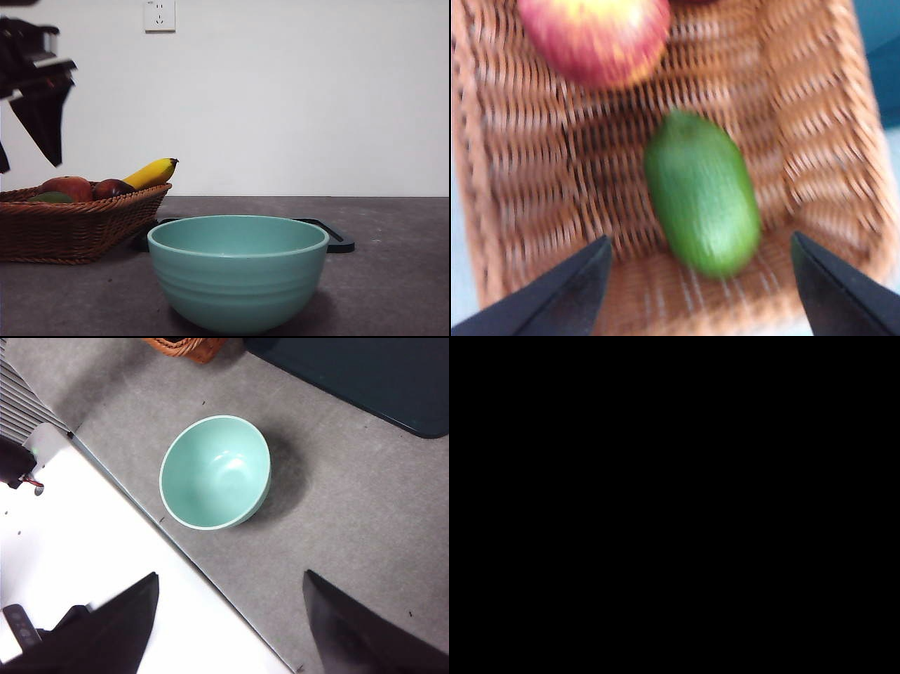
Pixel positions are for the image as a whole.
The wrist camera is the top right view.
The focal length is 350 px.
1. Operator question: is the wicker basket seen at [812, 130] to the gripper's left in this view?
no
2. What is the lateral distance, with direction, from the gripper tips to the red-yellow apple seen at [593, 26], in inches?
Roughly 2 inches left for the red-yellow apple seen at [593, 26].
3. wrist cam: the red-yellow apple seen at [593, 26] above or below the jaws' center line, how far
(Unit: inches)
Target offset 3 inches up.
